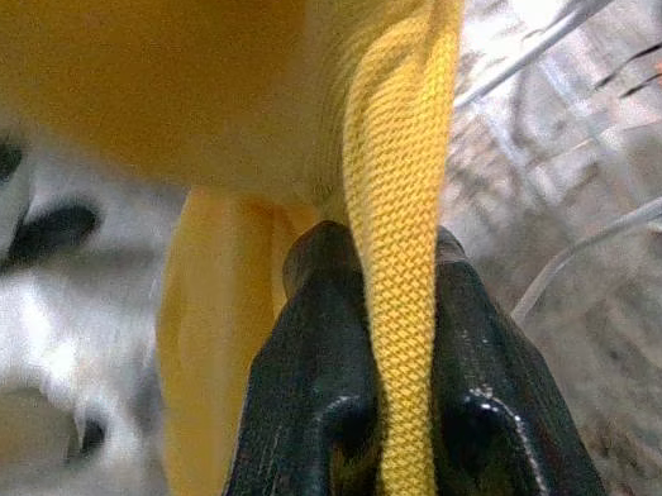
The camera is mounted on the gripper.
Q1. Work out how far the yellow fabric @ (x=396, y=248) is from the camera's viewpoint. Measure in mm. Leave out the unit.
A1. 61

